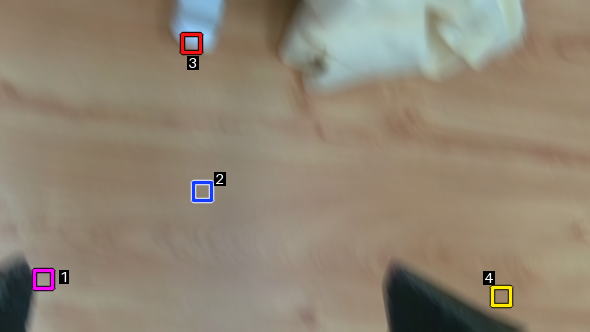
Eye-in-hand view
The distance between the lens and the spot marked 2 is 43 cm.
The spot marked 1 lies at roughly 38 cm from the camera.
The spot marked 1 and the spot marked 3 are 19 cm apart.
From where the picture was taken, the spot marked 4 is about 53 cm away.
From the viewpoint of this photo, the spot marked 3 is 41 cm away.
